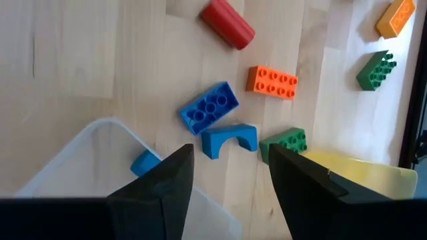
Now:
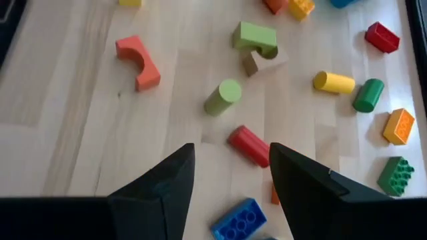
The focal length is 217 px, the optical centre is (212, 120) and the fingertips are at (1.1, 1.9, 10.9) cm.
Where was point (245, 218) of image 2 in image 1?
[215, 101]
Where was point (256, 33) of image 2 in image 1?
out of view
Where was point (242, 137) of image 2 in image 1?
[218, 9]
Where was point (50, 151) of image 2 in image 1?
out of view
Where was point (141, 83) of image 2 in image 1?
out of view
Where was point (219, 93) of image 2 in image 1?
out of view
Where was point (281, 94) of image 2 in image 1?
out of view
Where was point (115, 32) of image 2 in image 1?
out of view
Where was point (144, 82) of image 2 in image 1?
out of view
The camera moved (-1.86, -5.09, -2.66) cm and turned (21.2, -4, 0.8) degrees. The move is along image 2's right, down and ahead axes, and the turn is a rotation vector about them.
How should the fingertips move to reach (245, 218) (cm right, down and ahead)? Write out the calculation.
In image 1: (215, 101)
Lens distortion: small
Corrected for the turn = (215, 101) rotated by (-21.2, 4, -0.8) degrees = (231, 183)
Disparity in y = 183 - 218 = -35 px
Pixels from centre = 183 - 120 = 63 px
Depth = (focal length * move down - pixels from centre * move ahead) / disparity = (217 * (-5.09) - 63 * (-2.66)) / (-35) = (-1104.53 - (-167.58)) / (-35) = -936.95 / (-35) = 26.8 cm
Right of the camera = (x - centre x) * depth / focal length = (245 - 212) * 26.8 / 217 = 4.1 cm
Down from the camera = (y - centre y) * depth / focal length = (218 - 120) * 26.8 / 217 = 12.1 cm
From the fingertips = (right, down, depth) - fingertips = (4.1, 12.1, 26.8) - (1.1, 1.9, 10.9) = (3.0, 10.2, 15.9) cm
If I closed now, would that point be between the fingertips? no
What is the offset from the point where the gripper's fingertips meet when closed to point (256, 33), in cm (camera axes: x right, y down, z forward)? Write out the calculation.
In image 1: out of view, so can't triangulate
Depth by eye ~ 32.4 cm
Right of the camera = (x - centre x) * depth / focal length = (256 - 212) * 32.4 / 217 = 6.6 cm
Down from the camera = (y - centre y) * depth / focal length = (33 - 120) * 32.4 / 217 = -13.0 cm
From the fingertips = (right, down, depth) - fingertips = (6.6, -13.0, 32.4) - (1.1, 1.9, 10.9) = (5.5, -14.9, 21.5) cm
If I closed now, would that point be between the fingertips? no
